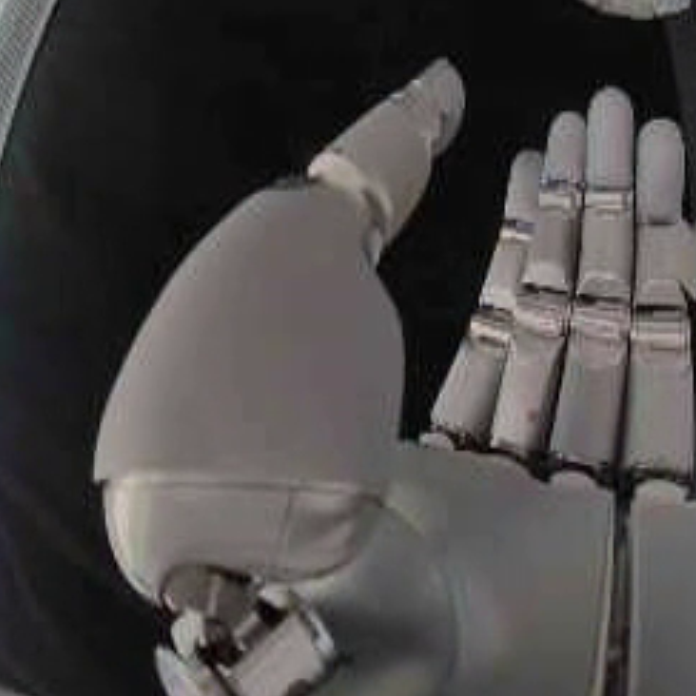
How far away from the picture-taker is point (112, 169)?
2.275ft

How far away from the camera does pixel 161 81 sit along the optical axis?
68.9 cm

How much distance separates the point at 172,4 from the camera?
729mm

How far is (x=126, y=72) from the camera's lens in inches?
28.62

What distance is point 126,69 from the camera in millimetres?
730

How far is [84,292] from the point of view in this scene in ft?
2.23

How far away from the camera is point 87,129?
28.95 inches

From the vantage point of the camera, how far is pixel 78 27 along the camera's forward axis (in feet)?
2.71

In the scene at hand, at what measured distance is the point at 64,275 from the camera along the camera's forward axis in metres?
0.69
